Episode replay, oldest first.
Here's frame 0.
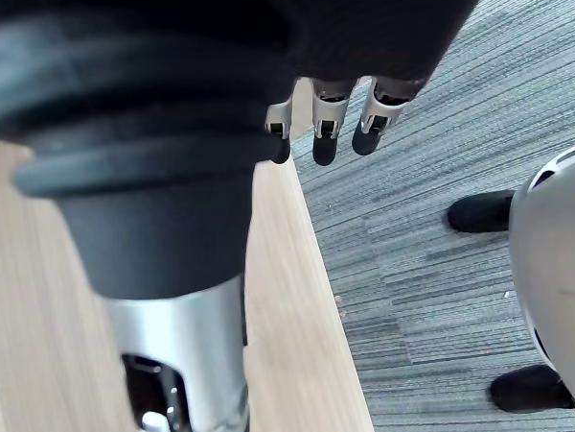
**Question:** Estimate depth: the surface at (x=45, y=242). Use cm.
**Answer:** Around 34.3 cm

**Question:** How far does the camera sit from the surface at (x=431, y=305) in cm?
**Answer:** Around 55.1 cm

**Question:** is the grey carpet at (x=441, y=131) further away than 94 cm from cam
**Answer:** No

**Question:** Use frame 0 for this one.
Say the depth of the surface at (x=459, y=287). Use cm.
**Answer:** Around 53.1 cm

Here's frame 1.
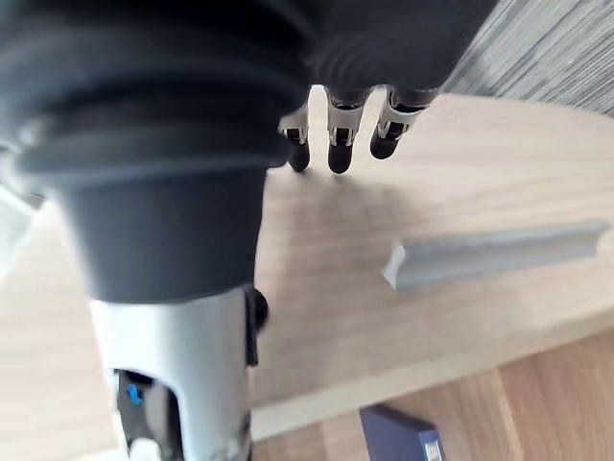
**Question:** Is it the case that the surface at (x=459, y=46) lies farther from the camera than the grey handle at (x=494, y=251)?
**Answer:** No

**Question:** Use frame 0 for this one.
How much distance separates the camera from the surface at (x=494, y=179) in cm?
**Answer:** Around 51.2 cm

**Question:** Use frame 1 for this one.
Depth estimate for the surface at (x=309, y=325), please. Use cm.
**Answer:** Around 10.9 cm

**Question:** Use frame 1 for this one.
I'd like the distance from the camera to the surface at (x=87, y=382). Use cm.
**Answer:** Around 9.3 cm

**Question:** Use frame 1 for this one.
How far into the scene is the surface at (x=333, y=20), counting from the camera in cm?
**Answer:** Around 6.4 cm

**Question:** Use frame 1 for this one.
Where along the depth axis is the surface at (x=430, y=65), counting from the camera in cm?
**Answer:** Around 8.4 cm

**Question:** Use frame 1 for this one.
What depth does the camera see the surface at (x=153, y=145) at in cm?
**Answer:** Around 4.5 cm

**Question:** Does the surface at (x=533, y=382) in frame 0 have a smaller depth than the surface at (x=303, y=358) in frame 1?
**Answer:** No

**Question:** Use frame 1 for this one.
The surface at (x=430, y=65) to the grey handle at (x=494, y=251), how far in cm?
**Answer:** Around 9.2 cm

